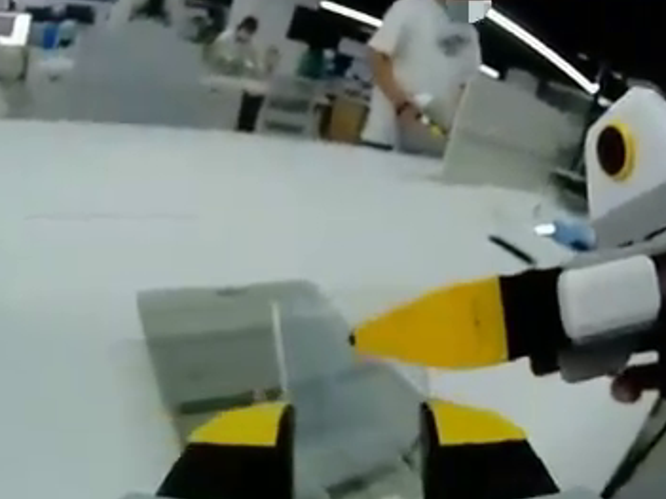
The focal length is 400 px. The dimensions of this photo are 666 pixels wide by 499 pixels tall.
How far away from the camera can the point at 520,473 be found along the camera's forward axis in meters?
0.069

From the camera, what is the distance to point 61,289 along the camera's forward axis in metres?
0.332

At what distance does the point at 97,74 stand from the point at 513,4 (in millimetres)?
4788

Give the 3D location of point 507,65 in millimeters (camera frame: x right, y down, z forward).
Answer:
(2230, -2352, 4453)

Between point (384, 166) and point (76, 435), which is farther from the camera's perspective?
point (384, 166)

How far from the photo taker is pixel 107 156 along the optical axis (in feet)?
2.301

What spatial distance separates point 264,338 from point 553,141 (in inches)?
61.87

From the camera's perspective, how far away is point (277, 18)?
4461 millimetres

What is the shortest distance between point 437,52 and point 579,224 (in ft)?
2.902

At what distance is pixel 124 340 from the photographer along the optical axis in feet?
1.005

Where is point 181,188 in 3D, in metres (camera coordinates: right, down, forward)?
(-0.258, -0.101, 0.646)

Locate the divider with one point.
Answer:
[281, 350]

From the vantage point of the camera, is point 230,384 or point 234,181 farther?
point 234,181

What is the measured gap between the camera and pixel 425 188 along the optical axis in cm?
107.1

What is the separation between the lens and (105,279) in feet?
1.216

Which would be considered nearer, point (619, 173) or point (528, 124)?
point (619, 173)

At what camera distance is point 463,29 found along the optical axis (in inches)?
56.89

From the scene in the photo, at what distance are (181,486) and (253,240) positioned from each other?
1.588ft
